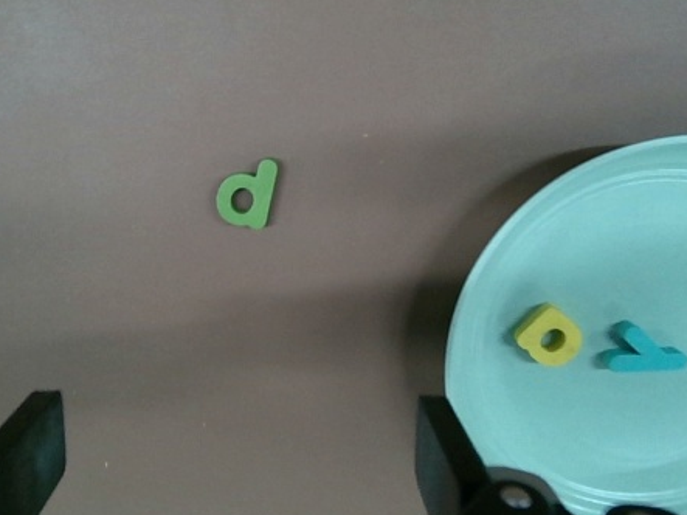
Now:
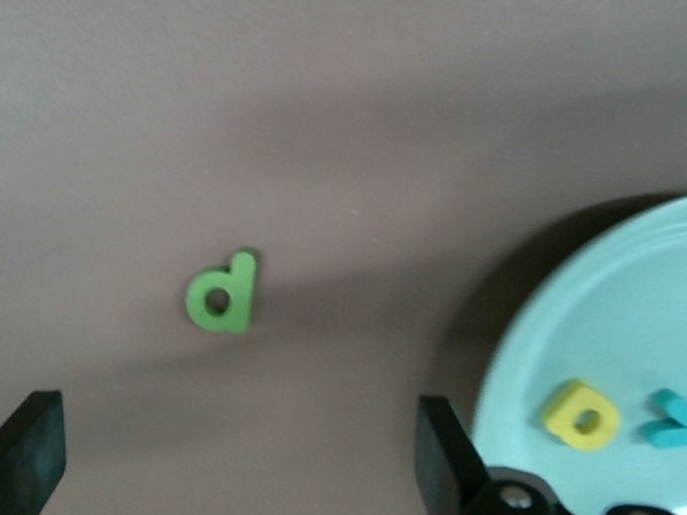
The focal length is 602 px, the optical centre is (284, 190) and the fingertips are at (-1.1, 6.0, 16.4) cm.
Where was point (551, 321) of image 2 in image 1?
[526, 249]
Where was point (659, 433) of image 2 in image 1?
[616, 357]
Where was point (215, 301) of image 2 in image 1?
[240, 199]
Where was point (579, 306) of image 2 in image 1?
[552, 236]
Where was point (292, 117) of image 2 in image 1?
[320, 49]
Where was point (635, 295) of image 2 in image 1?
[602, 231]
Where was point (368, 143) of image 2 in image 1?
[383, 78]
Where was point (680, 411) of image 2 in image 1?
[635, 339]
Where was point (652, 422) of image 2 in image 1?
[612, 350]
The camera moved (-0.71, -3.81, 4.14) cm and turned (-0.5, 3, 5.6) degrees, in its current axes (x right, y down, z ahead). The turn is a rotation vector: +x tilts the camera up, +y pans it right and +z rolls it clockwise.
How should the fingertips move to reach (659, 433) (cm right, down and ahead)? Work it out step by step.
Match in image 1: (616, 357)
Lens distortion: small
Corrected for the turn = (616, 357) rotated by (0.5, -3, -5.6) degrees = (589, 316)
Parallax in y = 316 - 433 = -117 px
Pixels from centre = 316 - 190 = 126 px
Depth = (focal length * move down - pixels from centre * move ahead) / parallax = (602 * (-3.81) - 126 * 4.14) / (-117) = (-2293.62 - 521.64) / (-117) = -2815.26 / (-117) = 24.1 cm
Right of the camera: about 15.3 cm
Down from the camera: about 9.8 cm
From the fingertips = (right, down, depth) - fingertips = (15.3, 9.8, 24.1) - (-1.1, 6.0, 16.4) = (16.4, 3.8, 7.7) cm
Between the fingers? no
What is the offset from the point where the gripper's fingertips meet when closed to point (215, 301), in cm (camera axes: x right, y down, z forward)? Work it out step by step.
Match in image 1: (240, 199)
Lens distortion: small
Corrected for the turn = (240, 199) rotated by (0.5, -3, -5.6) degrees = (209, 200)
Parallax in y = 200 - 301 = -101 px
Pixels from centre = 200 - 190 = 10 px
Depth = (focal length * move down - pixels from centre * move ahead) / parallax = (602 * (-3.81) - 10 * 4.14) / (-101) = (-2293.62 - 41.4) / (-101) = -2335.02 / (-101) = 23.1 cm
Right of the camera = (x - centre x) * depth / focal length = (215 - 284) * 23.1 / 602 = -2.6 cm
Down from the camera = (y - centre y) * depth / focal length = (301 - 190) * 23.1 / 602 = 4.3 cm
From the fingertips = (right, down, depth) - fingertips = (-2.6, 4.3, 23.1) - (-1.1, 6.0, 16.4) = (-1.5, -1.7, 6.7) cm
Between the fingers? no
